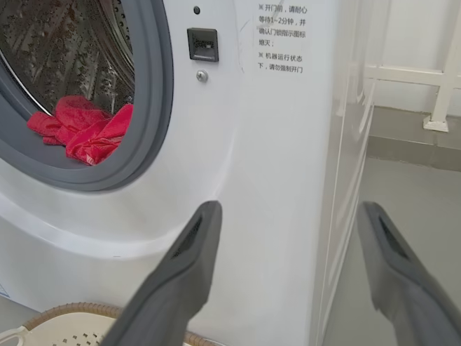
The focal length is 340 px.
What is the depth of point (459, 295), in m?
0.621
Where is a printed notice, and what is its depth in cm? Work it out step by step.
Pixel: (280, 16)
Edges: (255, 30), (308, 30)
Apparent size = 308 - 255 = 53 px
Real size ≈ 3.1 cm
Depth = focal length · real size / apparent size = 340 · 3.1 / 53 = 19.9 cm
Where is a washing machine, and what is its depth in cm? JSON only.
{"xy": [193, 12], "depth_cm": 22.8}
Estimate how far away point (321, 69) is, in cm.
20.1
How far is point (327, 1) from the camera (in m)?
0.182
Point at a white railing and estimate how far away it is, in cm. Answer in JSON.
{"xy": [448, 77], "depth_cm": 97.6}
